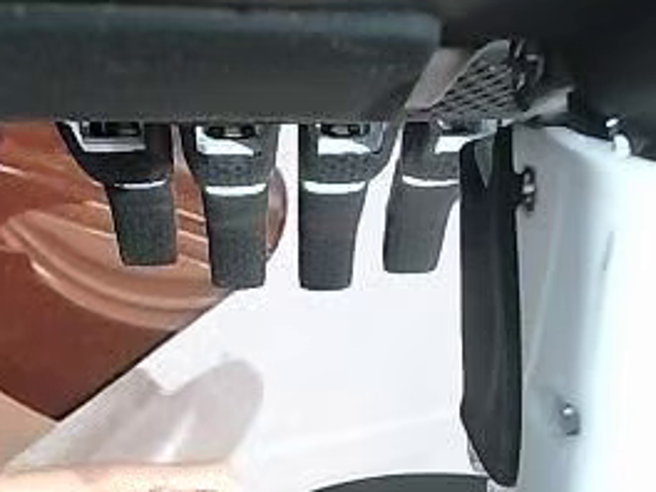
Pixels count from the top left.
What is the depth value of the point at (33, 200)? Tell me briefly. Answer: Roughly 263 millimeters from the viewpoint.
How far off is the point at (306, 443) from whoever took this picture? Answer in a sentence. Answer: Its depth is about 913 millimeters.
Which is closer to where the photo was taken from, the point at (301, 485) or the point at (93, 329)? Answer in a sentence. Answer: The nearer one is the point at (93, 329).
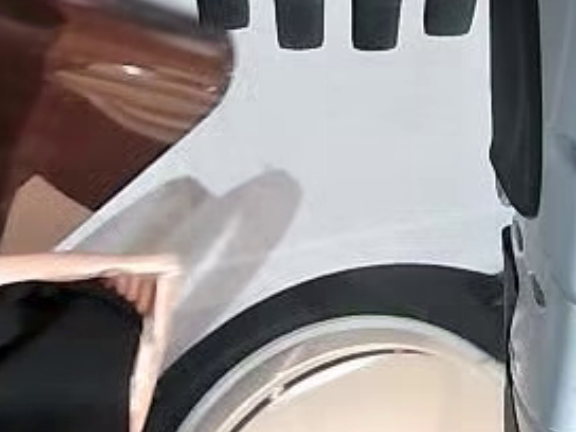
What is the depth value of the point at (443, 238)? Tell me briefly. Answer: Roughly 1139 millimeters from the viewpoint.
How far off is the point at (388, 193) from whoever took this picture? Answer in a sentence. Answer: Its depth is about 1005 millimeters.
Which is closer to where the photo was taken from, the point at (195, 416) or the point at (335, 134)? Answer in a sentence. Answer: The nearer one is the point at (195, 416).
